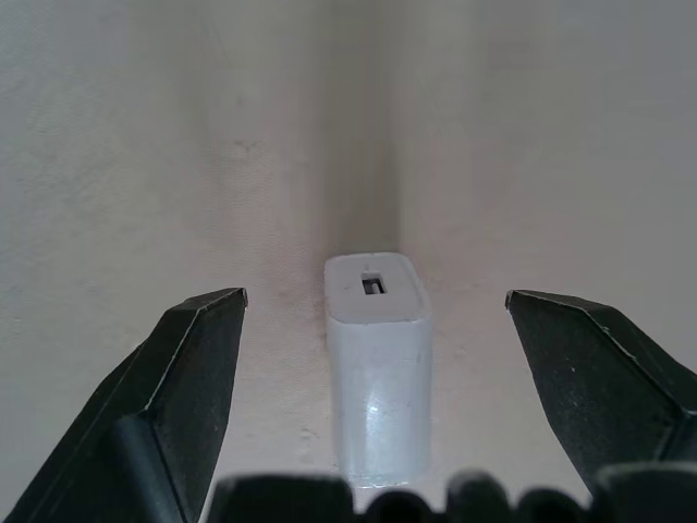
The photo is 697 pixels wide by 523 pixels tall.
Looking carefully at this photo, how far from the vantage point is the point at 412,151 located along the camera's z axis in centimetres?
12.1

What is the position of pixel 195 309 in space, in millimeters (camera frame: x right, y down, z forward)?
(-27, 9, 78)

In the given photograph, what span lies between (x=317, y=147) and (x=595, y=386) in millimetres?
86

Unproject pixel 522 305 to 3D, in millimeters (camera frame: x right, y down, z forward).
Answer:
(42, 11, 102)

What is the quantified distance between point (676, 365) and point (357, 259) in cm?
6.6

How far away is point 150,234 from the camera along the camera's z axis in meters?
0.124

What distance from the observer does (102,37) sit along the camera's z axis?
10.4cm

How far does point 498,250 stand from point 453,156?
0.033 m

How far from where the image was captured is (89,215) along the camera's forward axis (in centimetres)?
12.0

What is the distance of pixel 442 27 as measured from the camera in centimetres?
11.0

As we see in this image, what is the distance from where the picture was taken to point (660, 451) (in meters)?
0.061

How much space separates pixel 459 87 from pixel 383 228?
4.3 cm

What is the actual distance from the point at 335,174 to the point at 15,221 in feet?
0.295

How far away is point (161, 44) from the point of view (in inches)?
4.17

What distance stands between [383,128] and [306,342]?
0.071 m

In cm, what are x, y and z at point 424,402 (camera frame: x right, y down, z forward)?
(1.8, 3.2, 9.7)

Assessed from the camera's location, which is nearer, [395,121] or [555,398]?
[555,398]

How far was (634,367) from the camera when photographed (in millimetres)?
65

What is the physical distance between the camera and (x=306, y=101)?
114 mm

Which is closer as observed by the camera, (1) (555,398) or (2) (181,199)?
(1) (555,398)

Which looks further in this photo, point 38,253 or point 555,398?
point 38,253
